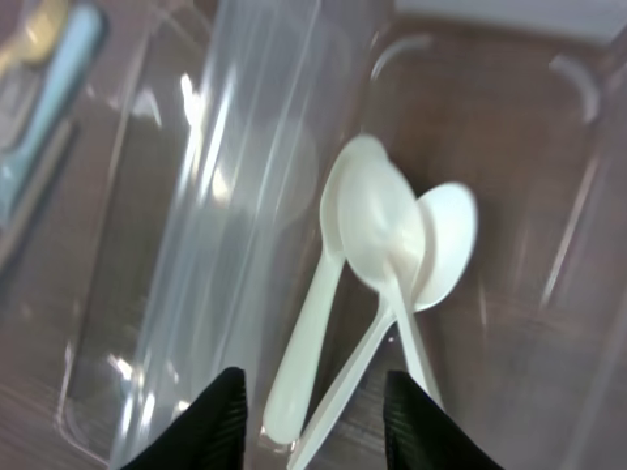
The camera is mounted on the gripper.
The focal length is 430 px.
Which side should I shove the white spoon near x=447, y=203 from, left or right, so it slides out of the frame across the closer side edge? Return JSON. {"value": "left"}
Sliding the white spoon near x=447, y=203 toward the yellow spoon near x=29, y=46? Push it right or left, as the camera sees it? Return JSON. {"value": "left"}
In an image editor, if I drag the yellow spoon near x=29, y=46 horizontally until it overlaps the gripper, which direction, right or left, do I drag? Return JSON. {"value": "right"}
